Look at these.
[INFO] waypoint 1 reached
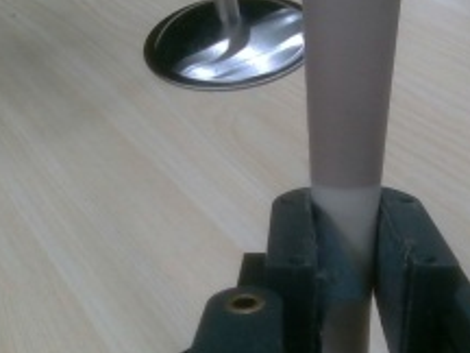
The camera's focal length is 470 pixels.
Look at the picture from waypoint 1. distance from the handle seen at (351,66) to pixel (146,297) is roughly twenty centimetres
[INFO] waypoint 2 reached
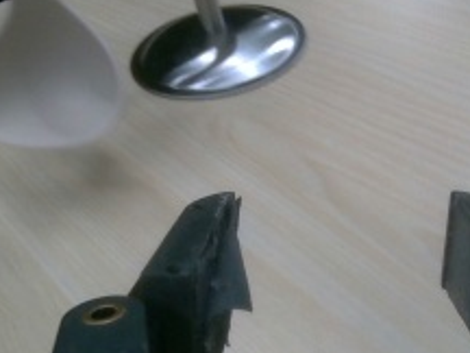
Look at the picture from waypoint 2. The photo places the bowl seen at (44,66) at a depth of twenty-seven centimetres.
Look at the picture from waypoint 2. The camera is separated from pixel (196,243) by eight centimetres.
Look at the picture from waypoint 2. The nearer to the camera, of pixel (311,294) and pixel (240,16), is pixel (311,294).
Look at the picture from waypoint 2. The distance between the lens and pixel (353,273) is twenty-three centimetres.
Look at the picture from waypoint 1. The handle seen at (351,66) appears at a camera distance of seven centimetres.
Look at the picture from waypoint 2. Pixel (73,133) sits twenty-eight centimetres from the camera.
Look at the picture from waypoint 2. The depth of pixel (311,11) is forty-two centimetres.
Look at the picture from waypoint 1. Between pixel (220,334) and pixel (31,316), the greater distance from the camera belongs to pixel (31,316).
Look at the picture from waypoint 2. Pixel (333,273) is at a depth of twenty-three centimetres.
